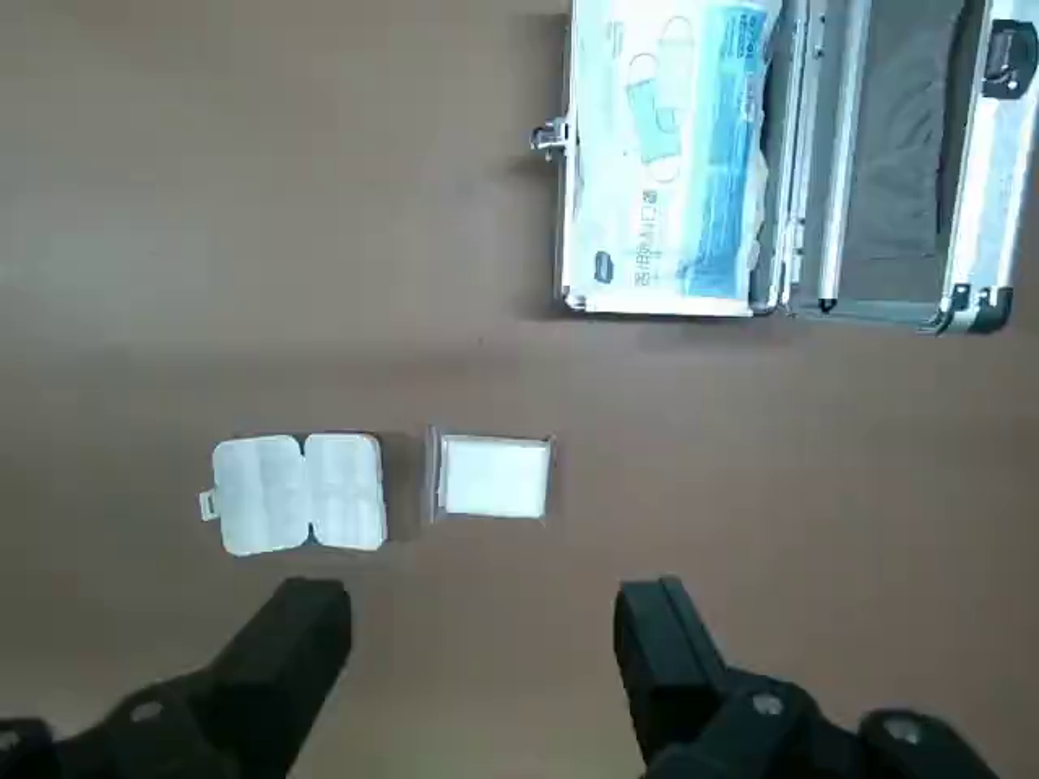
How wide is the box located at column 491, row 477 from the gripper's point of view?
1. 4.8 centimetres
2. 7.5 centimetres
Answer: 2
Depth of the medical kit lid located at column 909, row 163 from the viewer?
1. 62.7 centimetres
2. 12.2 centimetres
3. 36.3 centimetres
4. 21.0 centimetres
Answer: 3
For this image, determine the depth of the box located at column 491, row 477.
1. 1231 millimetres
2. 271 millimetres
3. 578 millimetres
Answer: 3
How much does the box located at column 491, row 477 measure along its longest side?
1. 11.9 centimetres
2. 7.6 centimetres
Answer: 1
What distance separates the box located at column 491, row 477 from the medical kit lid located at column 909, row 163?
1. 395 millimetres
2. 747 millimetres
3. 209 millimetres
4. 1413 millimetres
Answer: 1
